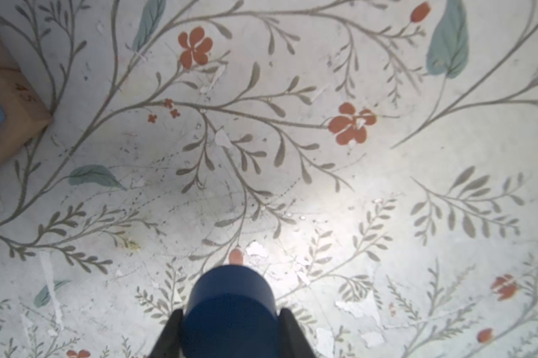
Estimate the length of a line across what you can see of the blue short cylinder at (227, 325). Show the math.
Real size ≈ 2.8 cm
Edges: (182, 325), (277, 325)
Size in pixels = 277 - 182 = 95 px
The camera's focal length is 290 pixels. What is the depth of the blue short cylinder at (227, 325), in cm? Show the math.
Distance = focal length * real size / size in pixels = 290 * 2.8 / 95 = 8.5 cm
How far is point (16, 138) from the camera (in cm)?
12.3
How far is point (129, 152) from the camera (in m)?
0.135
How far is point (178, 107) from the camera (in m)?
0.131
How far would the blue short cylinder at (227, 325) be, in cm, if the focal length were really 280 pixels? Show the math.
Distance = focal length * real size / size in pixels = 280 * 2.8 / 95 = 8.3 cm
